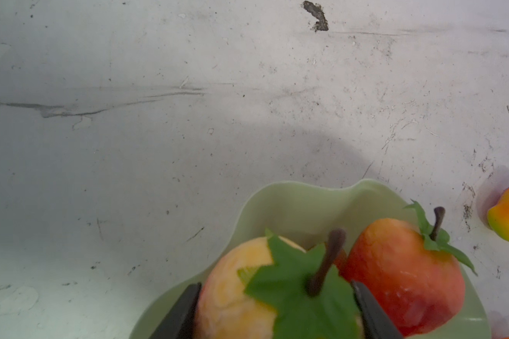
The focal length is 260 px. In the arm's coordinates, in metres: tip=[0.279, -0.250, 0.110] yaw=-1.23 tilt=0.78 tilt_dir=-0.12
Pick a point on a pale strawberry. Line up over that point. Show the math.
Pale strawberry: at (234, 309)
Going straight down, the gripper lands at: (275, 303)
Error right in the picture ≈ -0.020 m
Error up in the picture ≈ 0.005 m (measured parallel to the ground, though from here the point appears below the landing spot)
Picture right, in the arm's axes = (cos(yaw), sin(yaw)) = (cos(-1.23), sin(-1.23)) = (0.334, -0.942)
Picture up, in the arm's axes = (-sin(yaw), cos(yaw)) = (0.942, 0.334)
Move = error right × picture right + error up × picture up = -0.020 × (0.334, -0.942) + 0.005 × (0.942, 0.334) = (-0.002, 0.021) m
Goal = tip + move = (0.279, -0.250) + (-0.002, 0.021) = (0.277, -0.229) m
Length of the move = √((-0.002)² + 0.021²) = 0.021 m
Lined up before moving (within 0.02 m)? 0.021 ≥ 0.02, so no
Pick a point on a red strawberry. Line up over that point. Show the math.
Red strawberry: at (404, 278)
Going straight down, the gripper lands at: (275, 303)
Error right in the picture ≈ 0.072 m
Error up in the picture ≈ 0.001 m
Picture right, in the arm's axes = (cos(yaw), sin(yaw)) = (cos(-1.23), sin(-1.23)) = (0.334, -0.942)
Picture up, in the arm's axes = (-sin(yaw), cos(yaw)) = (0.942, 0.334)
Move = error right × picture right + error up × picture up = 0.072 × (0.334, -0.942) + 0.001 × (0.942, 0.334) = (0.025, -0.067) m
Goal = tip + move = (0.279, -0.250) + (0.025, -0.067) = (0.304, -0.317) m
Length of the move = √(0.025² + (-0.067)²) = 0.072 m
Lined up before moving (within 0.02 m)? 0.072 ≥ 0.02, so no
